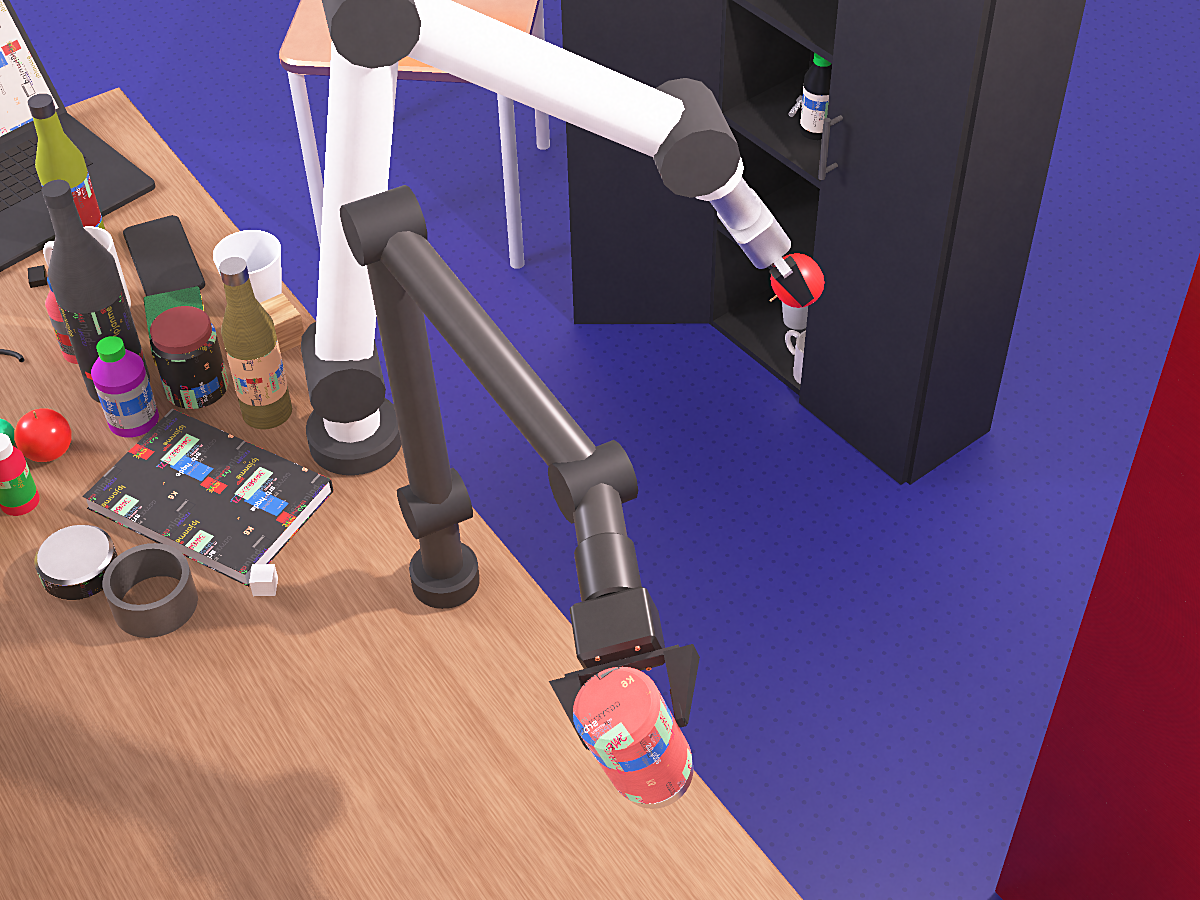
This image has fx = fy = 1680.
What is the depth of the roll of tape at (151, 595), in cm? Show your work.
Real size ≈ 10.4 cm
Endpoints: (135, 546), (165, 634)
Size in pixels = √((165 - 135)² + (634 - 546)²) = 93 px
Distance from the camera = focal length · real size / size in pixels = 1680 · 10.4 / 93 = 187.9 cm
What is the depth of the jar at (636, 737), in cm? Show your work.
Real size ≈ 6.7 cm
Endpoints: (597, 760), (672, 716)
Size in pixels = √((672 - 597)² + (760 - 716)²) = 87 px
Distance from the camera = focal length · real size / size in pixels = 1680 · 6.7 / 87 = 129.4 cm
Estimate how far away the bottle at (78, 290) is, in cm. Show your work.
Real size ≈ 7.3 cm
Endpoints: (56, 298), (119, 277)
Size in pixels = √((119 - 56)² + (298 - 277)²) = 66 px
Distance from the camera = focal length · real size / size in pixels = 1680 · 7.3 / 66 = 185.8 cm
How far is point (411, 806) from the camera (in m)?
1.649
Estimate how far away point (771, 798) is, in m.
2.483
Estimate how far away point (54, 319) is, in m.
2.029
